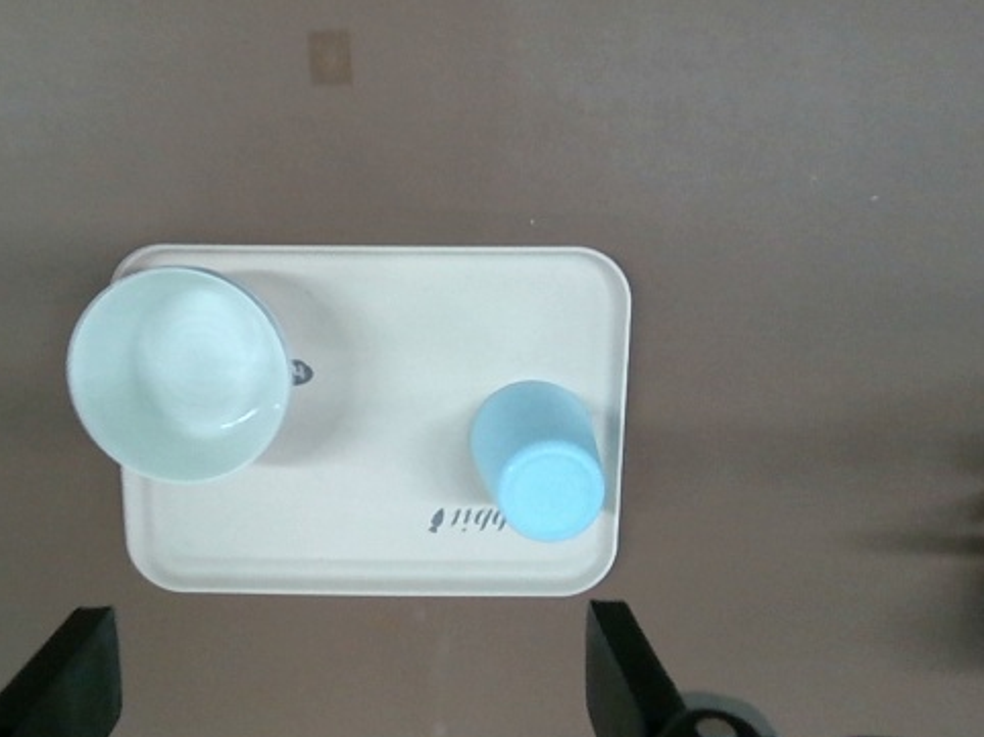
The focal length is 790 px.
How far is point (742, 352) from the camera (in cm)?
47.5
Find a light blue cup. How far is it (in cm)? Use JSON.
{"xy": [533, 437], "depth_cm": 41.1}
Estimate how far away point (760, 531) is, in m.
0.496
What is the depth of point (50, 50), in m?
0.446
